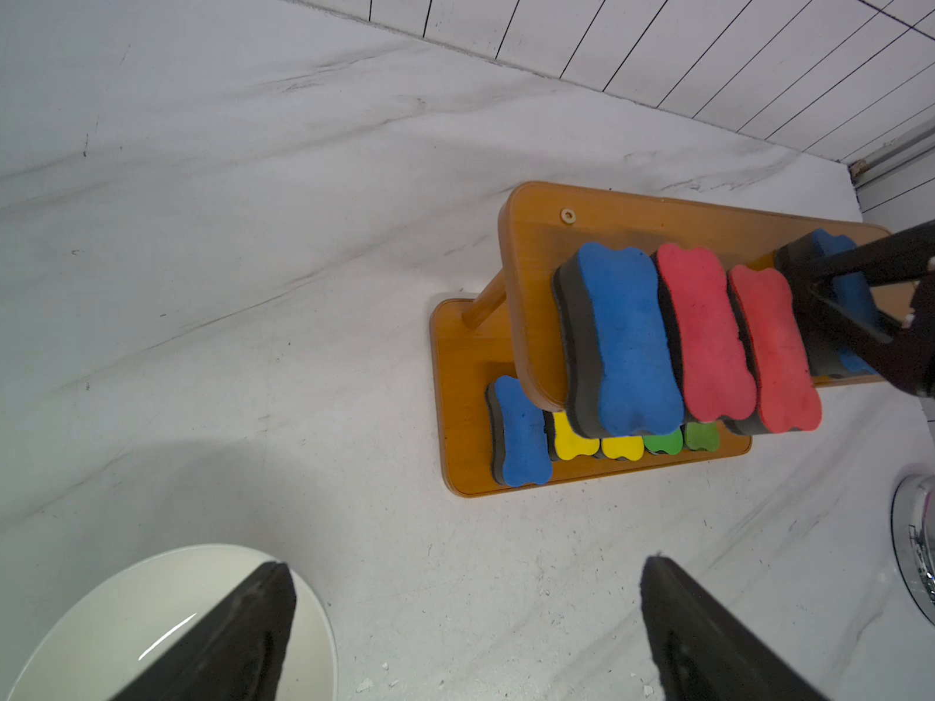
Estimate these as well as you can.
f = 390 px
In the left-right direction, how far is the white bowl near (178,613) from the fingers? left 15.1 cm
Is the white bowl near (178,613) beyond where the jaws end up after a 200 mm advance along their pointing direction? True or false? false
